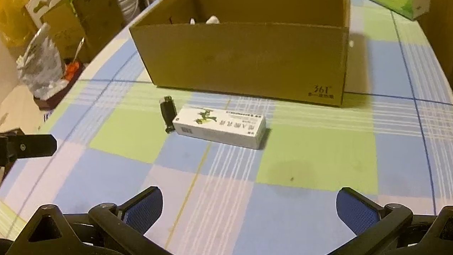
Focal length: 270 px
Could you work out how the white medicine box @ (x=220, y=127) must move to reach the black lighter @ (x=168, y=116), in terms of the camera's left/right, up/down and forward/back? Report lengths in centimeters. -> left 8.9 / up 1.7 / forward 5.8
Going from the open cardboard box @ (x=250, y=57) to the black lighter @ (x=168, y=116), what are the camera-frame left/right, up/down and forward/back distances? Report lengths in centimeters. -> left 12.9 / down 7.9 / forward 4.9
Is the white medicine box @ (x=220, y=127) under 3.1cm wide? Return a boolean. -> False
